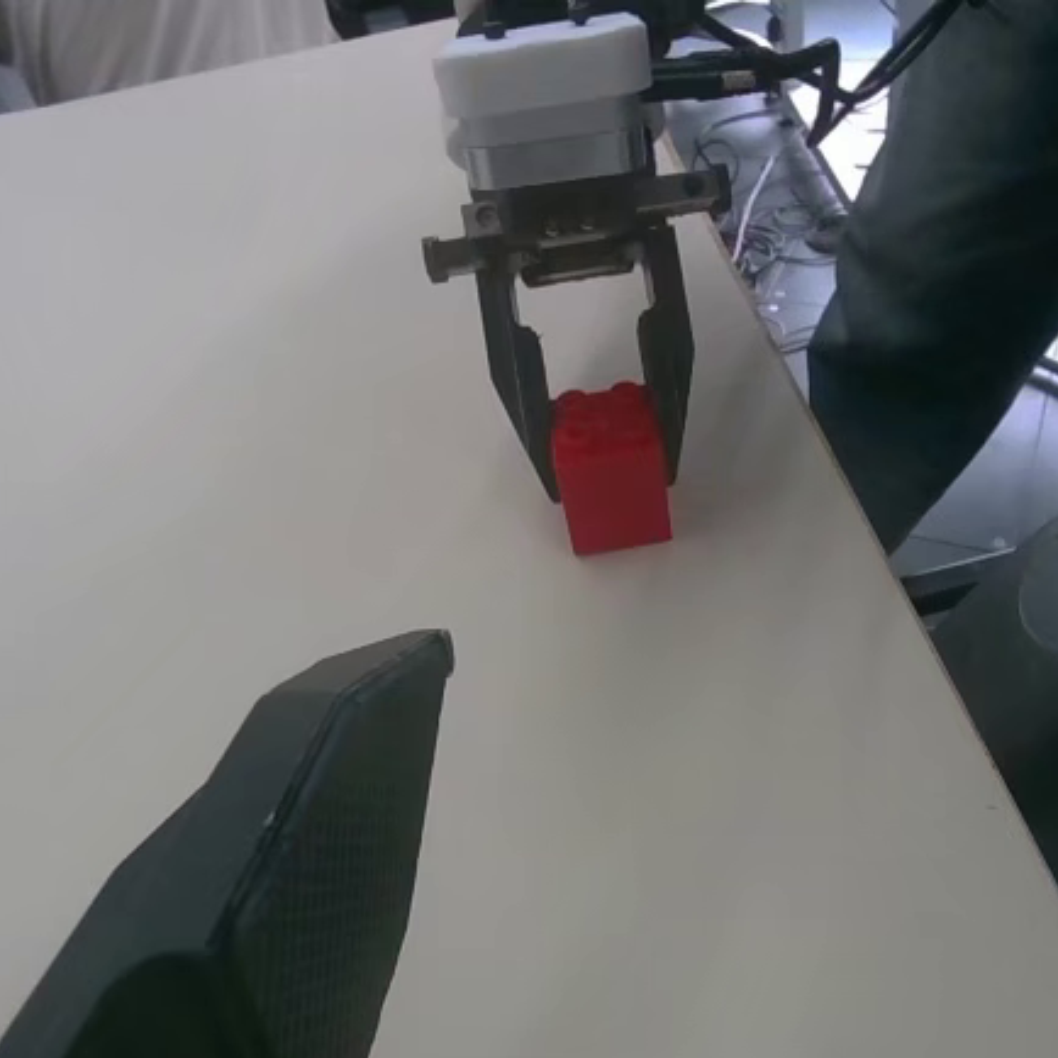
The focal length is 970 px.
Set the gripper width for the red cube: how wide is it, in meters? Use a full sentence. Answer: In reality, the red cube is 0.034 m wide.
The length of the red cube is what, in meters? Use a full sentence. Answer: Physically, the red cube is about 0.050 m in length.
